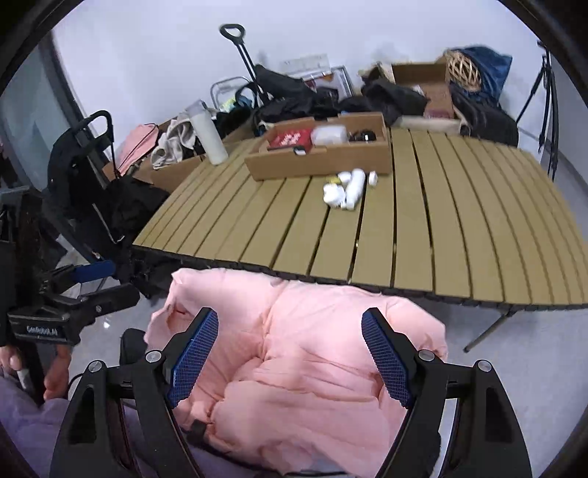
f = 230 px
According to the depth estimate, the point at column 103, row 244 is 80 cm from the camera.
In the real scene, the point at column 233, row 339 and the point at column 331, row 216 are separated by 25 cm, point to point.
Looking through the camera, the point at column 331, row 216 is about 38 cm away.
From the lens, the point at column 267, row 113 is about 75 cm away.
